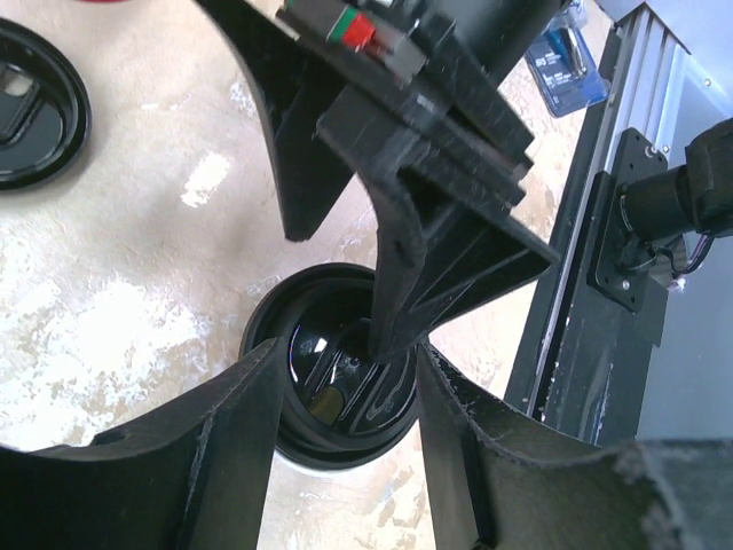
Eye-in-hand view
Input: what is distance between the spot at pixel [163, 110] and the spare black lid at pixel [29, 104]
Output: 6.7 cm
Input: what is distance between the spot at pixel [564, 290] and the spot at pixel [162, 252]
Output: 33.8 cm
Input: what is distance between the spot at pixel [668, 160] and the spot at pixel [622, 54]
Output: 14.1 cm
